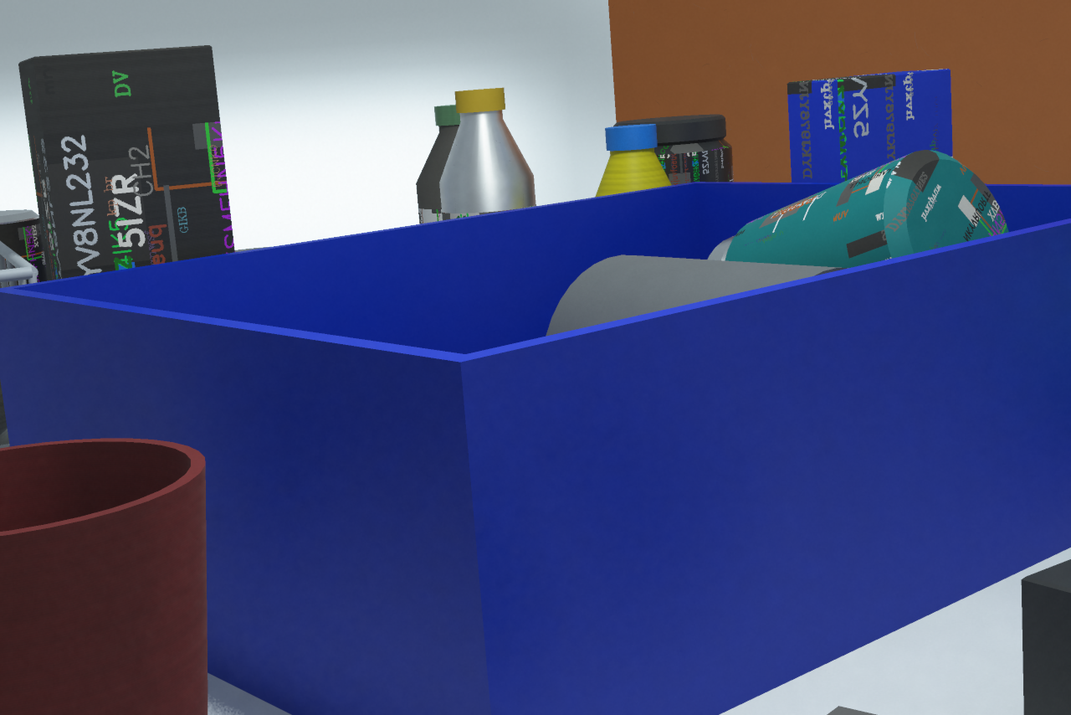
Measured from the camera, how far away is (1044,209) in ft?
2.251

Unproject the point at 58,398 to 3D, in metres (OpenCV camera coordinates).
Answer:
(-0.175, 0.015, 0.567)

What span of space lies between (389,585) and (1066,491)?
276 millimetres

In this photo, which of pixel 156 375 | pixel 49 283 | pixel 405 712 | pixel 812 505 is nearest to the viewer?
pixel 405 712

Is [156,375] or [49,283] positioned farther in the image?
[49,283]

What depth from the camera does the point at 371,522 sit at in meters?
0.419

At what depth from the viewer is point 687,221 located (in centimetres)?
84.2

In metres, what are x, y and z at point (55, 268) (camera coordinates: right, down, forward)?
(-0.209, -0.039, 0.671)

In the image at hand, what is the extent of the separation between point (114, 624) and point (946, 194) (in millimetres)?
413

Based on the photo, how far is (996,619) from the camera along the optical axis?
0.506 meters

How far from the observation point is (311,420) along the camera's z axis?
433 mm

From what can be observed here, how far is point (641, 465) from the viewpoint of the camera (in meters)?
0.419

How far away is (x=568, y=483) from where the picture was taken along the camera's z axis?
15.83 inches

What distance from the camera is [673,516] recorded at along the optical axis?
1.409 ft

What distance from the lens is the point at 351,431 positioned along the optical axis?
16.47 inches

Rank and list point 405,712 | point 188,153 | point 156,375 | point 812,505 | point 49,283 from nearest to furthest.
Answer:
1. point 405,712
2. point 812,505
3. point 156,375
4. point 49,283
5. point 188,153

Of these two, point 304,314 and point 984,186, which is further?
point 304,314

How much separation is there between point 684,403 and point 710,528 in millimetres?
39

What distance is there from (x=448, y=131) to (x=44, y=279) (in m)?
0.283

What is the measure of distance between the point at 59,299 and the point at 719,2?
3.823ft

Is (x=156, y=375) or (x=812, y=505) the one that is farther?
(x=156, y=375)

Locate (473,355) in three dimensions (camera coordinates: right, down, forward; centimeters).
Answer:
(-1.5, -0.1, 38.3)

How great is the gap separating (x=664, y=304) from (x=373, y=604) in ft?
0.669
